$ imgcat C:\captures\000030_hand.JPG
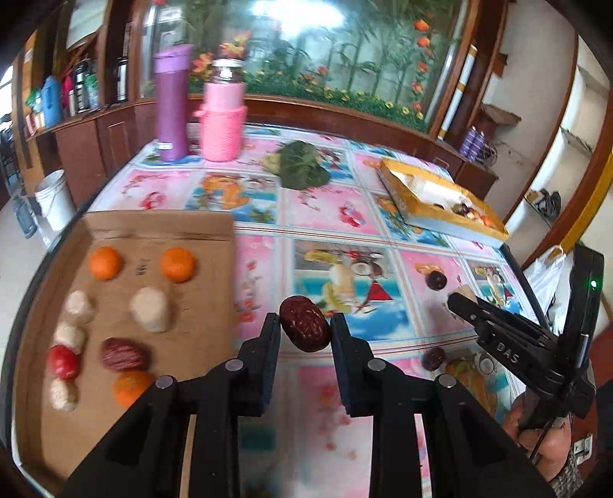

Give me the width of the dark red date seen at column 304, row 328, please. Roughly 0.023 metres
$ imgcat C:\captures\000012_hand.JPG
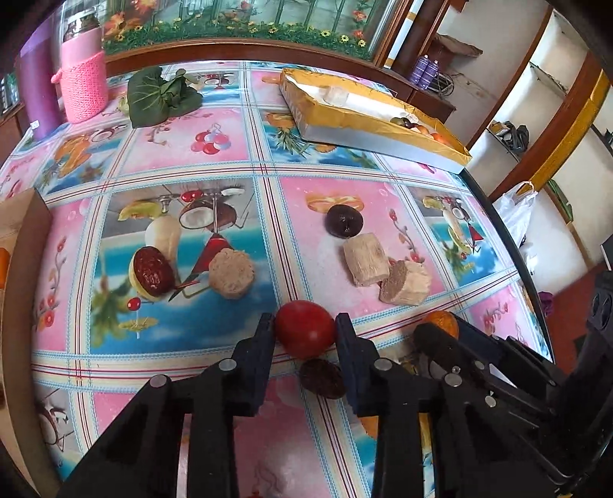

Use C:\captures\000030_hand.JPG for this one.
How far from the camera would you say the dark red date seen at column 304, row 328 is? Roughly 0.118 metres
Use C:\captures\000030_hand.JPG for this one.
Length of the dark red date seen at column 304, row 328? Roughly 0.034 metres
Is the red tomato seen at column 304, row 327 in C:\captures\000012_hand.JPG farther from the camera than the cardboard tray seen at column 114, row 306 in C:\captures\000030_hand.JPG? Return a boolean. False
